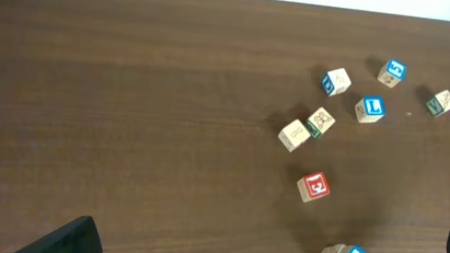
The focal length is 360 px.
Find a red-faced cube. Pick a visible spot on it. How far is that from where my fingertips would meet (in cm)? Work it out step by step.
Where the fingertips would meet: pixel (273, 233), depth ~ 9.5 cm
Red-faced cube: pixel (313, 187), depth ~ 47.0 cm
Ahead = object depth - fingertip depth = 47.0 - 9.5 = 37.5 cm
Right of the fingertips ~ 4.9 cm
Down from the fingertips ~ 7.2 cm
Total distance = sqrt(ahead**2 + right**2 + down**2) = sqrt(37.5**2 + 4.9**2 + 7.2**2) = 38.5 cm
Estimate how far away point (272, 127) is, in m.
0.53
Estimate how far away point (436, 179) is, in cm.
55.1
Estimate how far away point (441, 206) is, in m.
0.54
